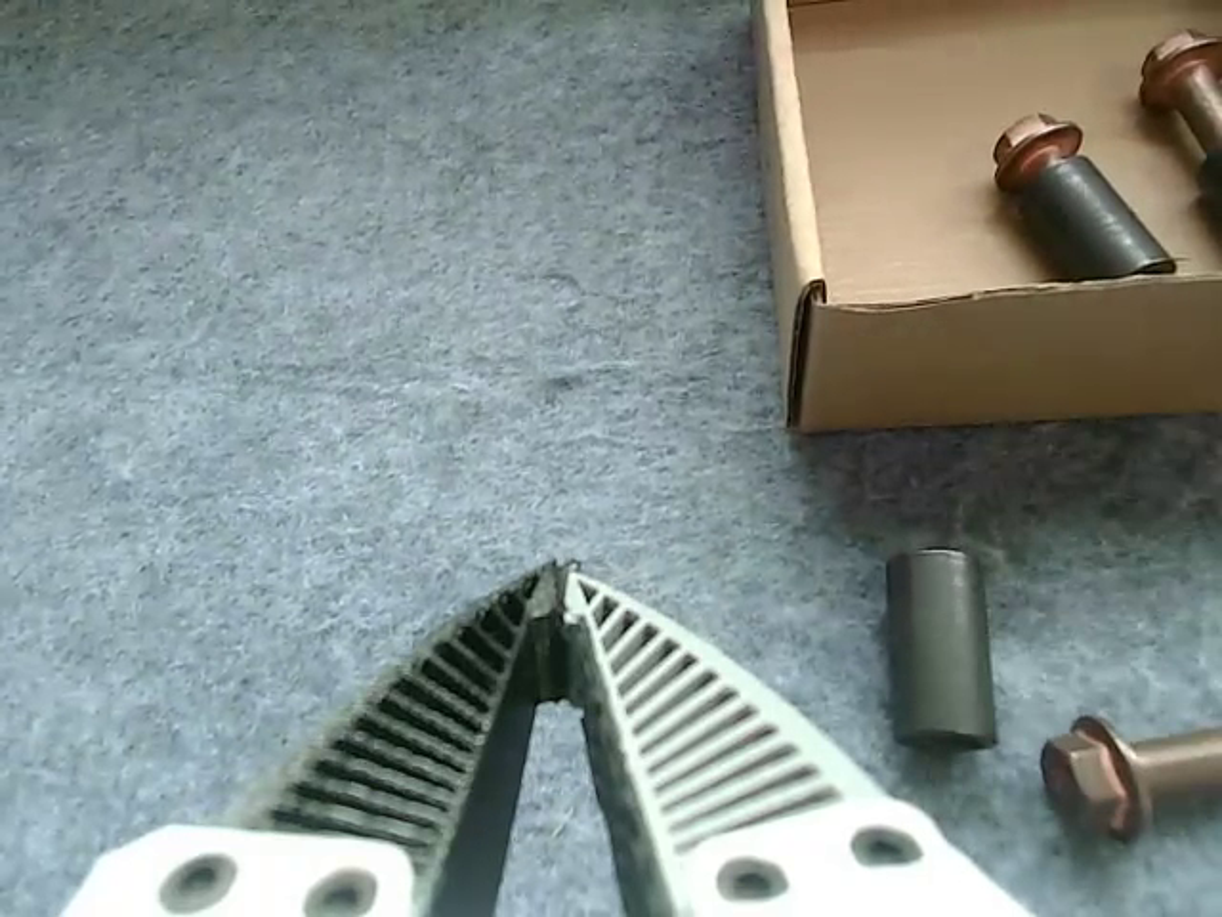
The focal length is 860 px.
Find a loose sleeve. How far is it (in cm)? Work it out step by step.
Pixel: (940, 648)
Endpoints: (931, 548), (945, 741)
Apparent span = sqrt((945 - 931)**2 + (741 - 548)**2) = 194 px
Physical span ~ 3.5 cm
Depth = focal length * physical span / apparent span = 860 * 3.5 / 194 = 15.5 cm
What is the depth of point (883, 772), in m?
0.161
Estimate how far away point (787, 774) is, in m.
0.089
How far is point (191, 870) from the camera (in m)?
0.073
